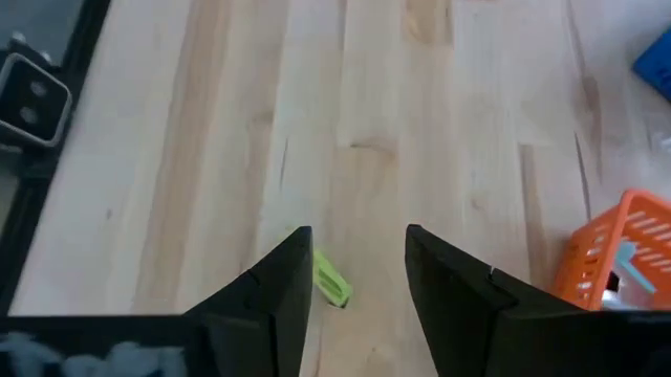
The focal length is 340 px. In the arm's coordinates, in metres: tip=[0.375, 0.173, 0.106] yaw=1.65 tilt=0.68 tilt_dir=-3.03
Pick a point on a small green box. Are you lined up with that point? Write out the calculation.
Small green box: at (330, 282)
Where the gripper would land if it went straight down: (357, 274)
Error right in the picture ≈ -0.016 m
Error up in the picture ≈ -0.007 m
Picture right, in the arm's axes = (cos(yaw), sin(yaw)) = (cos(1.65), sin(1.65)) = (-0.079, 0.997)
Picture up, in the arm's axes = (-sin(yaw), cos(yaw)) = (-0.997, -0.079)
Move = error right × picture right + error up × picture up = -0.016 × (-0.079, 0.997) + (-0.007) × (-0.997, -0.079) = (0.008, -0.015) m
New position = tip + move = (0.375, 0.173) + (0.008, -0.015) = (0.383, 0.158) m
Length of the move = √(0.008² + (-0.015)²) = 0.017 m
Lined up (within 0.02 m)? 0.017 < 0.02, so yes
